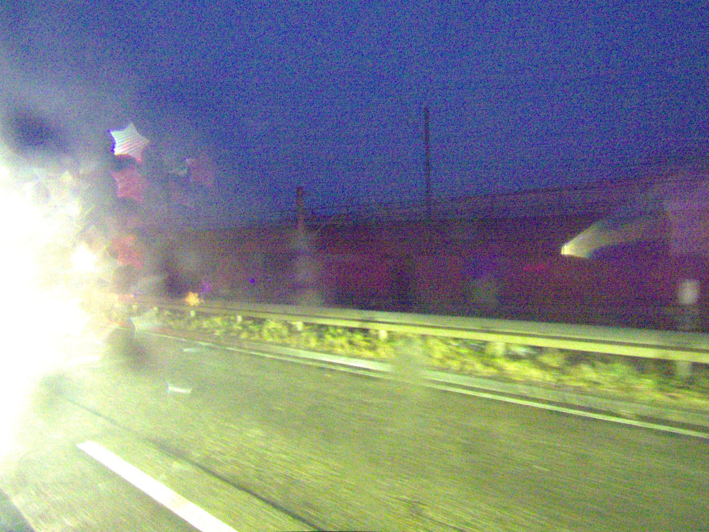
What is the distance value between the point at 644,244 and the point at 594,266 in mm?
6947

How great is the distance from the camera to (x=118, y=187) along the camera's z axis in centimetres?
1711

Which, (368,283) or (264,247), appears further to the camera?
(368,283)

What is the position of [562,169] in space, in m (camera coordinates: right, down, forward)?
(10.30, -4.63, 22.46)

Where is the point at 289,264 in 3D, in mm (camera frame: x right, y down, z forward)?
(-5617, -102, 37511)

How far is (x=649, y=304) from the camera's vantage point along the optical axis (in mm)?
20534

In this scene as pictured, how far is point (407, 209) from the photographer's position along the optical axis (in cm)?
2902

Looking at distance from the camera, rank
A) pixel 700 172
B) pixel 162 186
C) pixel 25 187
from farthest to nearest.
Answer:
pixel 162 186 → pixel 700 172 → pixel 25 187

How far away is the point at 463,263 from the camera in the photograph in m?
26.5

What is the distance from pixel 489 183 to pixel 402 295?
7.97 m

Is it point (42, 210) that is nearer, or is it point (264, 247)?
point (42, 210)

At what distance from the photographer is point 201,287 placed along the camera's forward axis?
47261mm

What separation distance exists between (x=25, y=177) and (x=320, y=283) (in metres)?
21.7

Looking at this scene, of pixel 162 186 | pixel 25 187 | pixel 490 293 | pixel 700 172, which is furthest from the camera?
pixel 162 186

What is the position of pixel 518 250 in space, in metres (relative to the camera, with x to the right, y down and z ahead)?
(6.71, -0.62, 18.54)

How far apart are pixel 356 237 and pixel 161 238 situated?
18.9 meters

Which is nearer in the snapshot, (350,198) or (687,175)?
(350,198)

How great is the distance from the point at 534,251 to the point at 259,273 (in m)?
27.1

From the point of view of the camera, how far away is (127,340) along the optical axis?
9214mm

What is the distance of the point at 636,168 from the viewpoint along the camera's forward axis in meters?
20.6

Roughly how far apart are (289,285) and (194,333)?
91.6 feet

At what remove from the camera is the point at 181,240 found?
31421mm

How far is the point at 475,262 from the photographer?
26.0 metres
